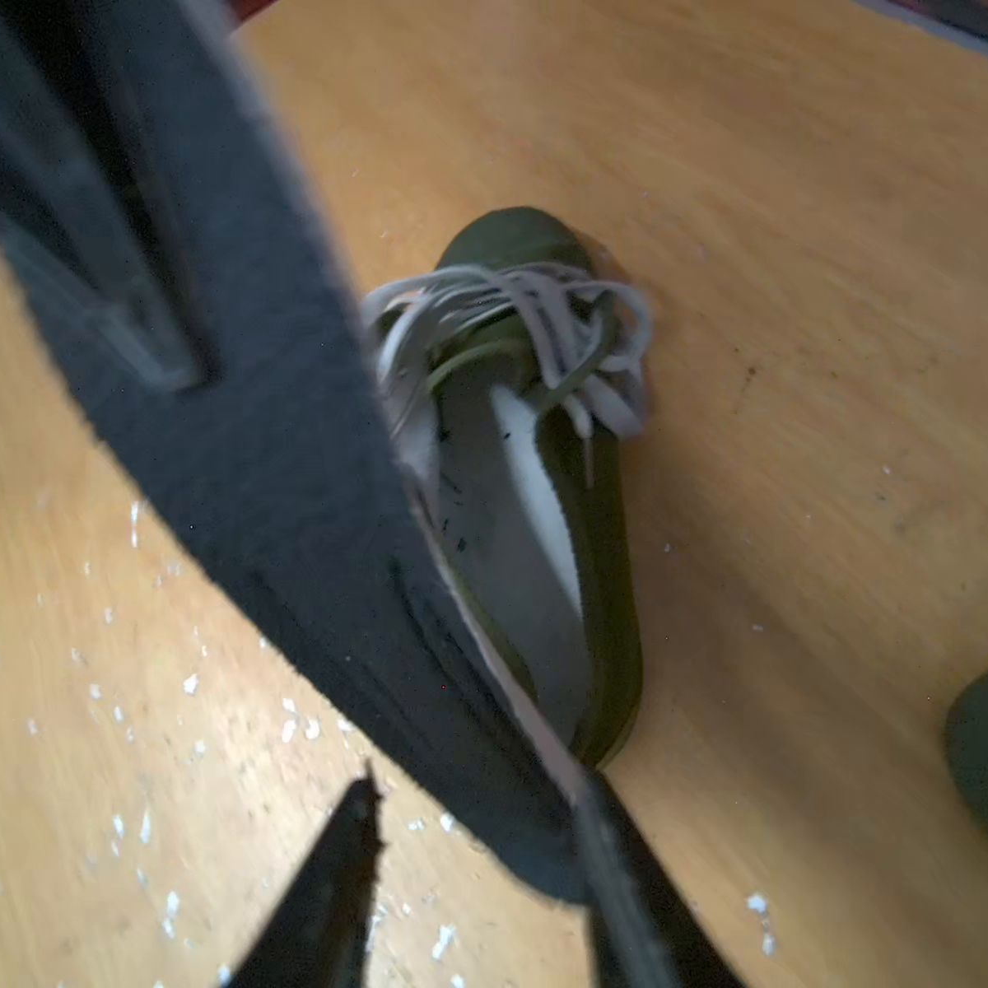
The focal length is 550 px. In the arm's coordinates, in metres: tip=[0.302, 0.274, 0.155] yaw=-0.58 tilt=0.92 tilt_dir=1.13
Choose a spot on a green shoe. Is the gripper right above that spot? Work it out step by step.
Green shoe: at (505, 358)
Spot straight below the gripper: (523, 787)
Gap right in the picture: about 0.003 m
Gap up in the picture: about 0.144 m
Picture right, in the arm's axes = (cos(yaw), sin(yaw)) = (cos(-0.58), sin(-0.58)) = (0.836, -0.548)
Picture up, in the arm's axes = (-sin(yaw), cos(yaw)) = (0.548, 0.836)
Move = gap right * picture right + gap up * picture up = 0.003 * (0.836, -0.548) + 0.144 * (0.548, 0.836) = (0.081, 0.119) m
Goal = tip + move = (0.302, 0.274) + (0.081, 0.119) = (0.383, 0.393) m
Distance to move = sqrt(0.081^2 + 0.119^2) = 0.144 m
Lined up (within 0.02 m)? 0.144 >= 0.02, so no
